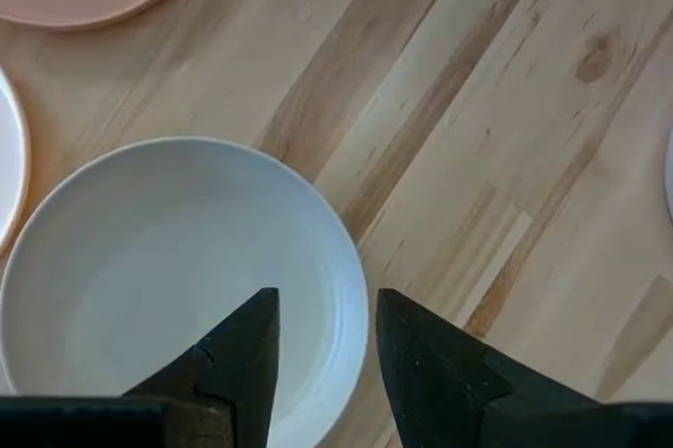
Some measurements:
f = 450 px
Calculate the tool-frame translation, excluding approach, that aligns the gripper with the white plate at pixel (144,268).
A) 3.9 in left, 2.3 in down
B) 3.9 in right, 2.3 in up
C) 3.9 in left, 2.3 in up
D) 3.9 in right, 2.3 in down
A) 3.9 in left, 2.3 in down
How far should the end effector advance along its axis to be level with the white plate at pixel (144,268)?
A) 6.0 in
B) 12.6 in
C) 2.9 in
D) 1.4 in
A) 6.0 in
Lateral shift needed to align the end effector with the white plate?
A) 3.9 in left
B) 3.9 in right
A) 3.9 in left
